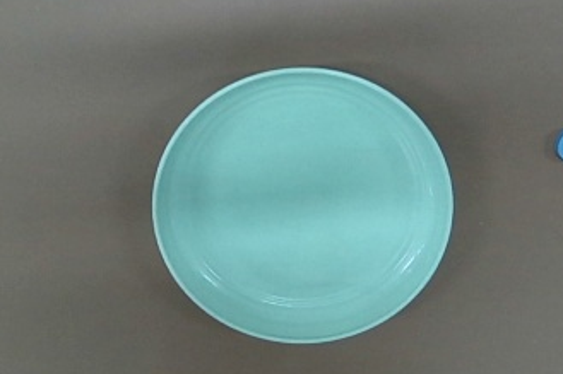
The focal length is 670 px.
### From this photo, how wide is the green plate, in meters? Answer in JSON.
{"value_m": 0.196}

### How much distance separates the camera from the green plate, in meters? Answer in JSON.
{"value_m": 0.457}

